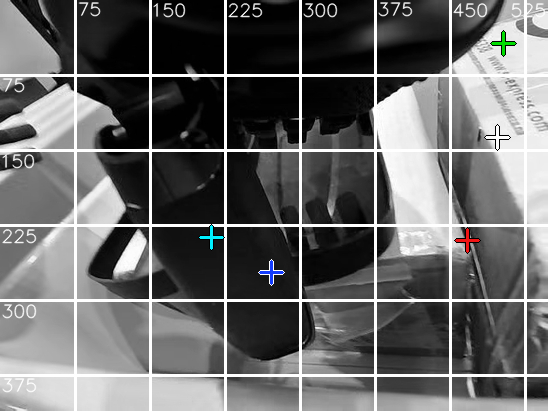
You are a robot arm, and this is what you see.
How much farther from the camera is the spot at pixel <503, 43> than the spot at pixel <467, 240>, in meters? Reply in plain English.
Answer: Relative to the camera, the spot at pixel <503, 43> is deeper than the spot at pixel <467, 240> by 0.038 m.
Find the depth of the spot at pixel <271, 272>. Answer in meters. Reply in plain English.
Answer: As far as I can tell, the spot at pixel <271, 272> is 0.078 m from the camera.
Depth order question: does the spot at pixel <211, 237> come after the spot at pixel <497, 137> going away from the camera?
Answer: No.
